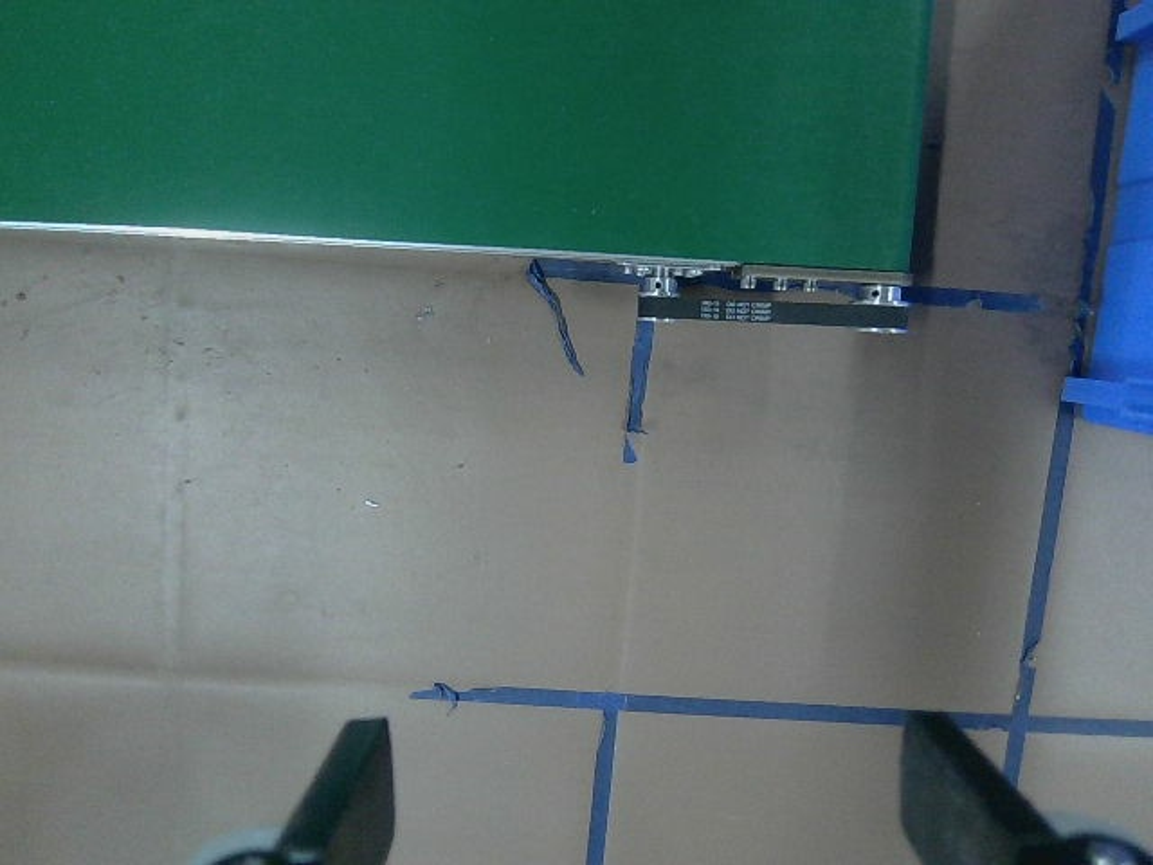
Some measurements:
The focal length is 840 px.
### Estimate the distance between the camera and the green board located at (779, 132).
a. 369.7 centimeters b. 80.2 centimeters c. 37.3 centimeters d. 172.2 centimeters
c.

